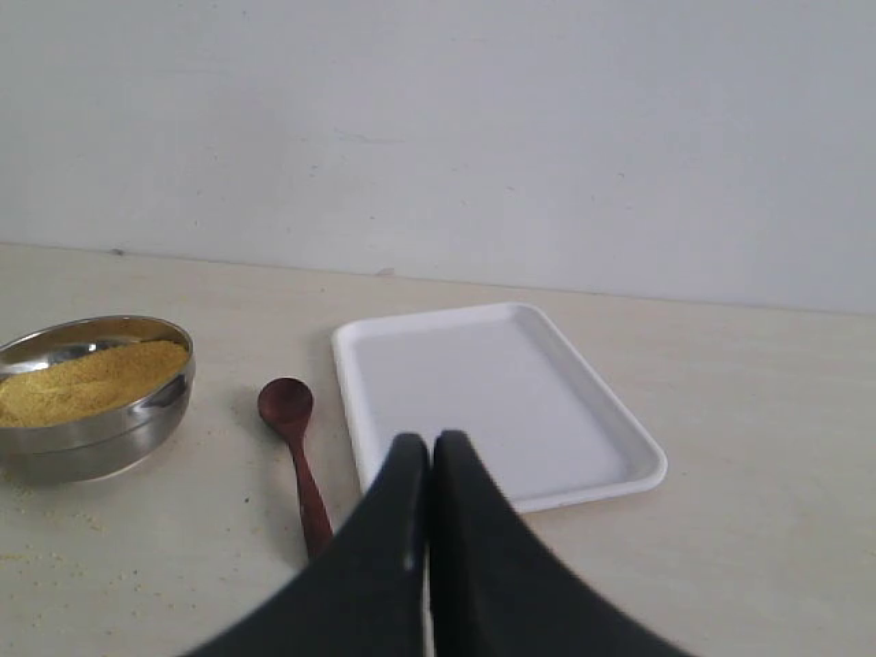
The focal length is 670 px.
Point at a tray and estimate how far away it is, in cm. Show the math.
Location: (494, 372)
Opposite edges: (349, 426), (614, 395)
Span in the image = sqrt((614 - 349)^2 + (426 - 395)^2) = 267 px
True span ≈ 20.1 cm
Distance = focal length * true span / span in the image = 670 * 20.1 / 267 = 50.4 cm
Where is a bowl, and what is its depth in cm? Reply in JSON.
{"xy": [96, 445], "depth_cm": 40.5}
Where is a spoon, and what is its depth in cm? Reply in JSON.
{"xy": [284, 400], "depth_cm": 50.5}
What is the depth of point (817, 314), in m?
0.66
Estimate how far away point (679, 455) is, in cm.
46.5
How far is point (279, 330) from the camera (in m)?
0.63
